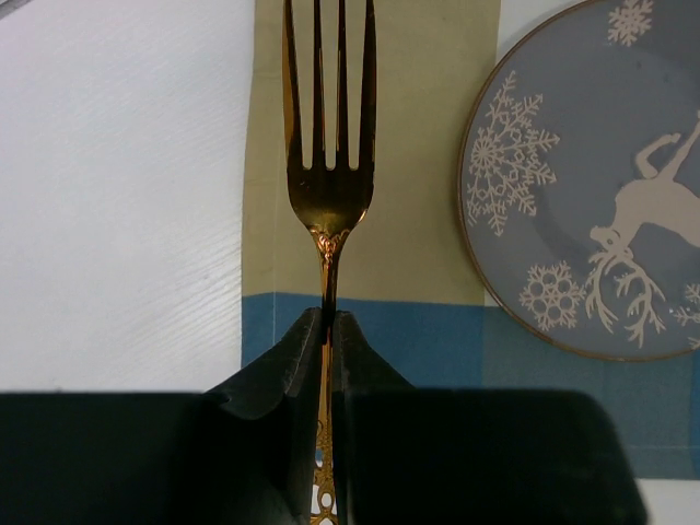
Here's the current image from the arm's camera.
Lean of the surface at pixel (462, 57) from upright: 89 degrees
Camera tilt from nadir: 5 degrees
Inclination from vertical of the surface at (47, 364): 90 degrees
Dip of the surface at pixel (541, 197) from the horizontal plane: 3 degrees
